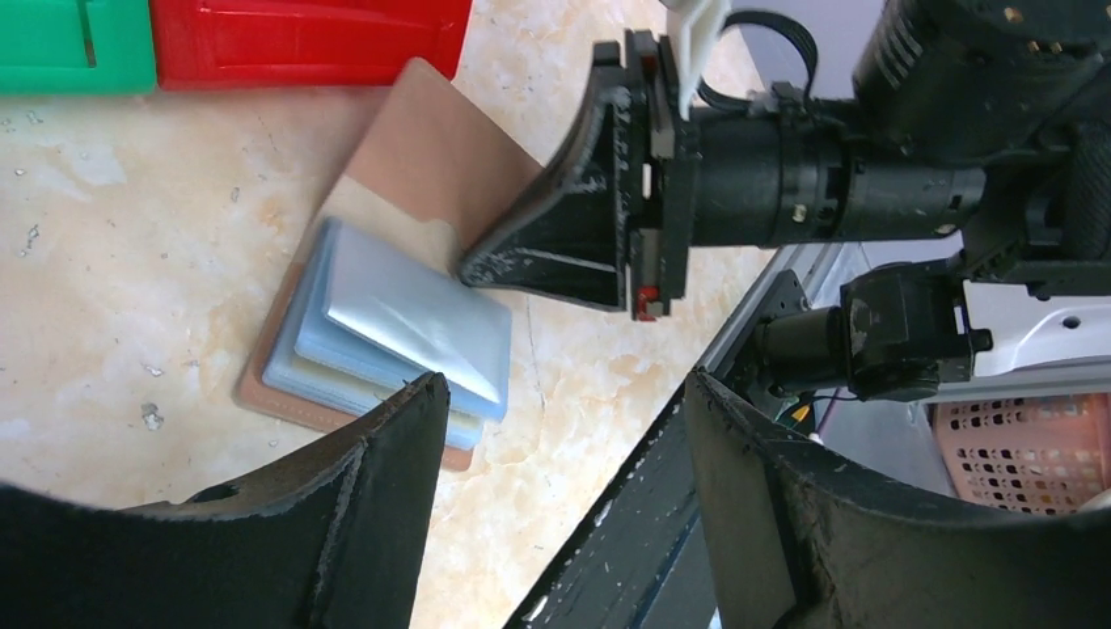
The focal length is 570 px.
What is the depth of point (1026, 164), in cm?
18.7
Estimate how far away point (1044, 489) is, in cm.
67.1
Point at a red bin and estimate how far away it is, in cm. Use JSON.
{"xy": [229, 42], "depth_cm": 18.5}
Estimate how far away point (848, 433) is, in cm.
56.1
